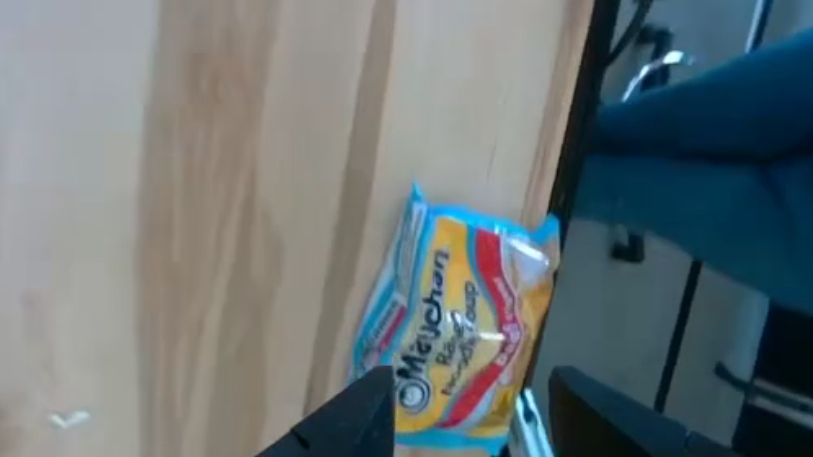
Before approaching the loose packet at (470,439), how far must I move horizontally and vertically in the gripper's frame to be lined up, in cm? 1.8cm to the right, then 13.2cm down
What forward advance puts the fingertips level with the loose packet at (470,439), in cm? 17.1cm
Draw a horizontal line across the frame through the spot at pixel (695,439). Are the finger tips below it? no
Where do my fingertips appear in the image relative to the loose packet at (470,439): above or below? above
